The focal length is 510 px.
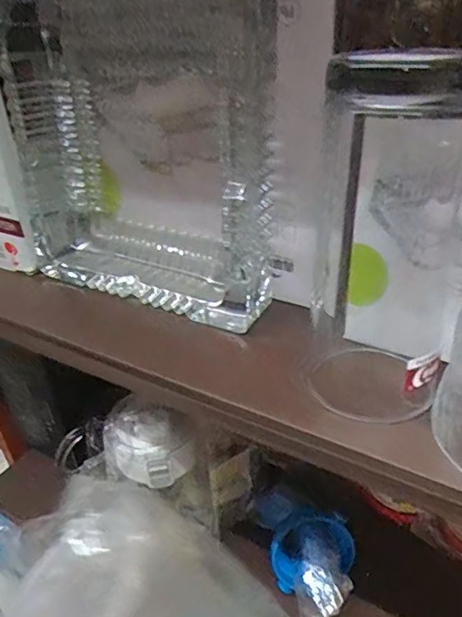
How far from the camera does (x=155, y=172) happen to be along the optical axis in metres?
0.355

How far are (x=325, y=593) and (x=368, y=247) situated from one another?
0.305 metres

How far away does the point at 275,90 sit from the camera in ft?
0.870

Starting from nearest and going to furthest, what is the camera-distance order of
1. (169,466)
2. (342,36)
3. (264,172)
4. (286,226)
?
(342,36), (264,172), (286,226), (169,466)

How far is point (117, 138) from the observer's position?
1.164 ft

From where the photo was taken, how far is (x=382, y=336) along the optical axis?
0.277 metres

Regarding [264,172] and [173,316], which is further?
[173,316]

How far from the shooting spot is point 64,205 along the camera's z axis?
0.376 metres

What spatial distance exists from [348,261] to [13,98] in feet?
0.820

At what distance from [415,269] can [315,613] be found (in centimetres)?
31.6

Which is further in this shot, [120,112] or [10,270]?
[10,270]

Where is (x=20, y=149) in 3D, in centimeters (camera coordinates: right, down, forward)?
(-14.4, -10.9, 35.1)

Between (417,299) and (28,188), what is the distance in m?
0.271

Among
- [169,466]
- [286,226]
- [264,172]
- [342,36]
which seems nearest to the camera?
[342,36]

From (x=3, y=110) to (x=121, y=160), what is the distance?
8.0 cm

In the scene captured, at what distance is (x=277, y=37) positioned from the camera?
0.252m

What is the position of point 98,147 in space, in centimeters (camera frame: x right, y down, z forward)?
(-9.5, -11.5, 36.7)

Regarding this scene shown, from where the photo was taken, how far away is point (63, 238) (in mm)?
393

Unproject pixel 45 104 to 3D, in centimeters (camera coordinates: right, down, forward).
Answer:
(-12.6, -13.8, 34.6)

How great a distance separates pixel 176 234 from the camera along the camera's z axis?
1.174 ft

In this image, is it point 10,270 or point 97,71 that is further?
point 10,270

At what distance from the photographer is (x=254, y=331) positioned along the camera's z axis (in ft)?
1.014

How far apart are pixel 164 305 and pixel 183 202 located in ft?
0.239
